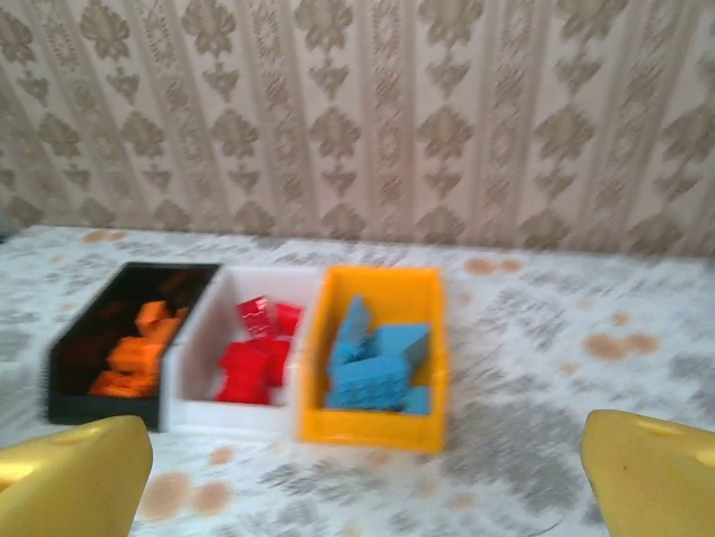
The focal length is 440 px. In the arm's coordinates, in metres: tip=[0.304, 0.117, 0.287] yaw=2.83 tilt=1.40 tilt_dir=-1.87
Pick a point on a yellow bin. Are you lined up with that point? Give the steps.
Yellow bin: at (400, 295)
Where the gripper would land if it went straight down: below the image
Error right in the image: about 0.024 m
Error up in the image: about 0.306 m
Image right, in the arm's axes = (cos(yaw), sin(yaw)) = (cos(2.83), sin(2.83)) = (-0.952, 0.307)
Image up, in the arm's axes = (-sin(yaw), cos(yaw)) = (-0.307, -0.952)
Move = error right * image right + error up * image up = 0.024 * (-0.952, 0.307) + 0.306 * (-0.307, -0.952) = (-0.117, -0.284) m
Target = tip + move = (0.304, 0.117) + (-0.117, -0.284) = (0.187, -0.167) m
Distance to move = sqrt((-0.117)^2 + (-0.284)^2) = 0.307 m
Lined up (within 0.02 m)? 0.307 >= 0.02, so no
